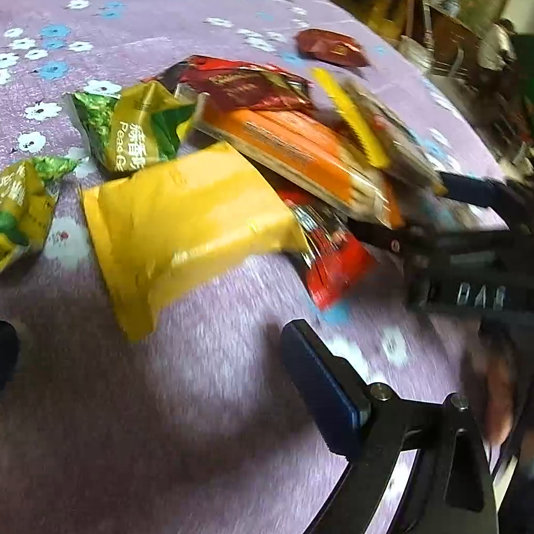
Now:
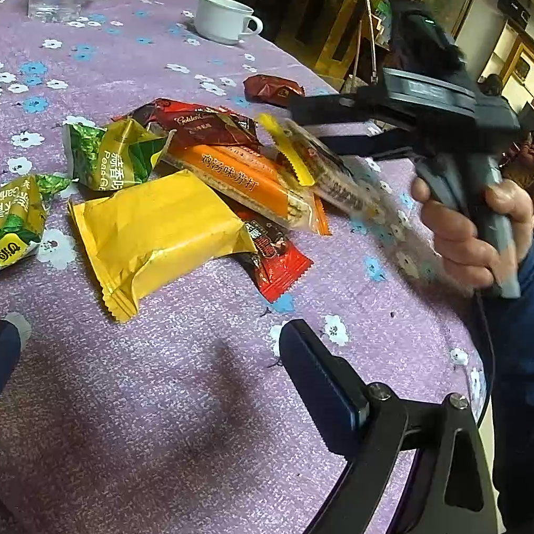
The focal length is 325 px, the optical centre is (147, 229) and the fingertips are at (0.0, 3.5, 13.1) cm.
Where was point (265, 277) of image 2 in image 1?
[318, 280]
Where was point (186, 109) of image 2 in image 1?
[225, 66]
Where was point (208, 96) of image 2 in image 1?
[254, 52]
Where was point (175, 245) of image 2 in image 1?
[204, 244]
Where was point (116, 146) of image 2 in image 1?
[135, 115]
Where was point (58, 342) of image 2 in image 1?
[62, 357]
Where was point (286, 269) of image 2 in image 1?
[345, 270]
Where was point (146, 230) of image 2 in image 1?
[168, 225]
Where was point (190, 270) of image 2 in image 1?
[227, 269]
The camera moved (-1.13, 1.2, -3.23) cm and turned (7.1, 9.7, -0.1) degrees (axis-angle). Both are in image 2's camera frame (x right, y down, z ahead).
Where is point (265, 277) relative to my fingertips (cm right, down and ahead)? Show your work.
Same point in image 1: (318, 280)
Lens distortion: large, but it mostly cancels out here
Without the rotation = (318, 280) rotated by (-7.1, -9.7, 0.1) degrees = (256, 317)
Disparity in y = 317 - 277 = 40 px
Pixels from centre = 317 - 229 = 88 px
Depth = (focal length * move down - pixels from centre * move ahead) / disparity = (325 * 1.2 - 88 * (-3.23)) / 40 = (390 - (-284.24)) / 40 = 674.24 / 40 = 16.9 cm
Right of the camera: about 6.4 cm
Down from the camera: about 2.6 cm
From the fingertips = (right, down, depth) - fingertips = (6.4, 2.6, 16.9) - (0.0, 3.5, 13.1) = (6.4, -0.9, 3.8) cm
Between the fingers? no
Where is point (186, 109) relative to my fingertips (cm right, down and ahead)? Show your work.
Same point in image 1: (225, 66)
Lens distortion: too large to triangulate
Estimated depth: about 20.1 cm
Right of the camera: about 2.5 cm
Down from the camera: about -7.9 cm
From the fingertips = (right, down, depth) - fingertips = (2.5, -7.9, 20.1) - (0.0, 3.5, 13.1) = (2.5, -11.4, 7.0) cm
Between the fingers? no
